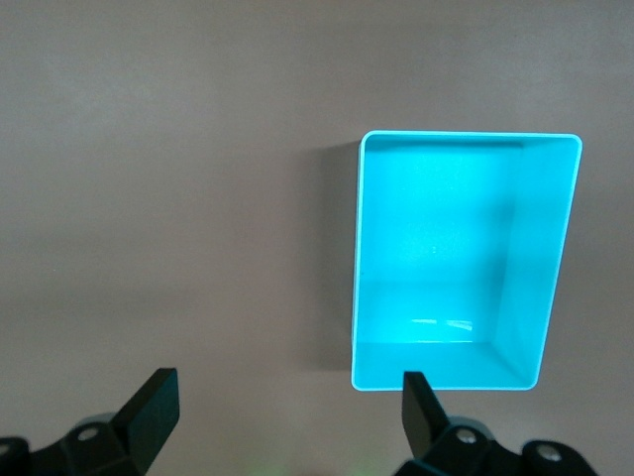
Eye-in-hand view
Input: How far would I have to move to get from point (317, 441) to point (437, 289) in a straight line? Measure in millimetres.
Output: 322 millimetres.
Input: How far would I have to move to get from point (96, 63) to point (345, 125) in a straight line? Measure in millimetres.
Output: 319 millimetres.
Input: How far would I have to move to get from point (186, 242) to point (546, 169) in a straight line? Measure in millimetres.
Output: 476 millimetres.
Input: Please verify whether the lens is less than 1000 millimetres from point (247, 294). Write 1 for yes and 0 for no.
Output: 1
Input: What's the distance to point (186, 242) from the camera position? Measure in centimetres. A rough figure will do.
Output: 54 centimetres.
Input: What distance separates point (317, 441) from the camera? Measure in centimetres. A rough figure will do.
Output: 63 centimetres.
